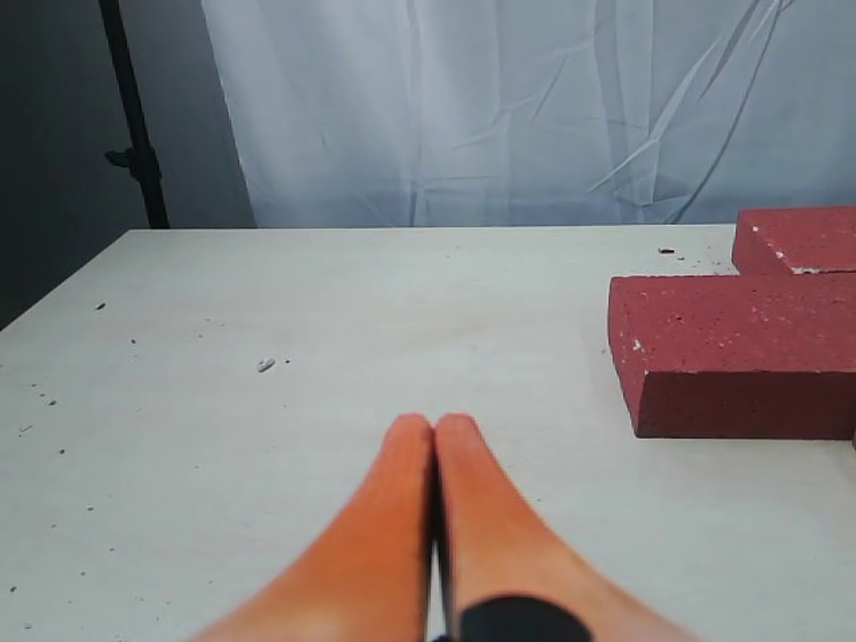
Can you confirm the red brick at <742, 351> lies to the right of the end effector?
Yes.
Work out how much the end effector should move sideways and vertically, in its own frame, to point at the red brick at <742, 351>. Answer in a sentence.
To line the gripper up with the red brick at <742, 351> in its own frame, it should move 187 mm right and 100 mm down.
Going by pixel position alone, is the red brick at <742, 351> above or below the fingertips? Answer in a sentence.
In the shot, the red brick at <742, 351> is above the fingertips.
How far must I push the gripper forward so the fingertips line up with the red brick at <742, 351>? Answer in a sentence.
Moving straight along its axis, the tool tip reaches the level of the red brick at <742, 351> after 257 mm.
